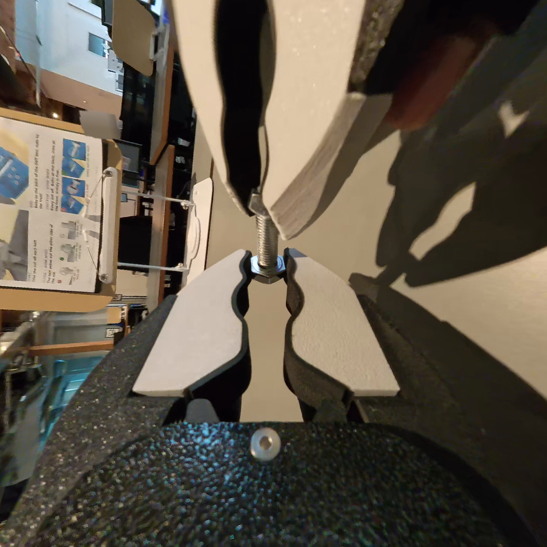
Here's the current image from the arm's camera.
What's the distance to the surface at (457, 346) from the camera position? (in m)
0.114 metres.
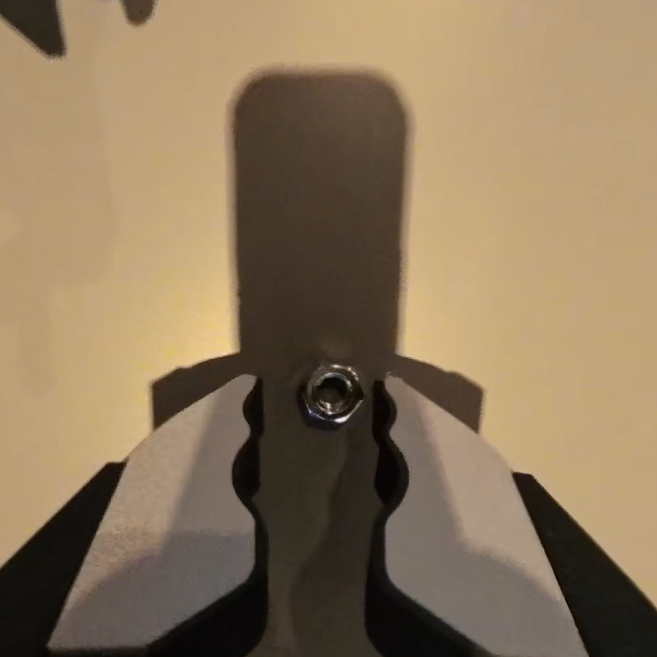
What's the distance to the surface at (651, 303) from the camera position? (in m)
0.151 metres.
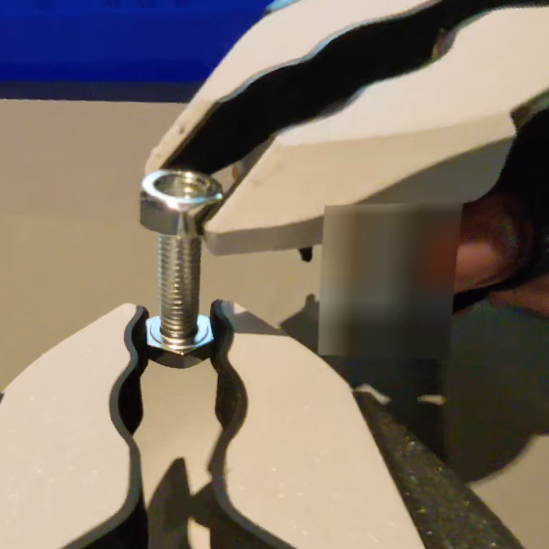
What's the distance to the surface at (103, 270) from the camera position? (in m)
0.253 metres.
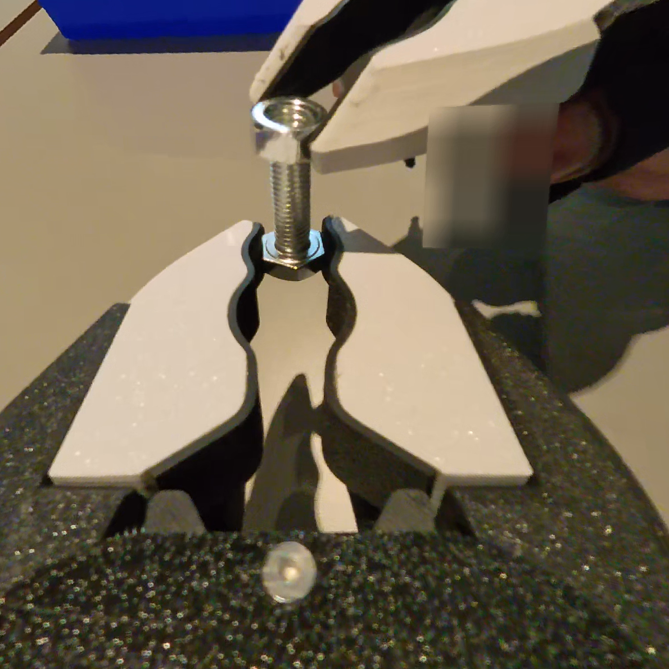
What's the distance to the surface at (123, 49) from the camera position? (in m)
0.338 metres.
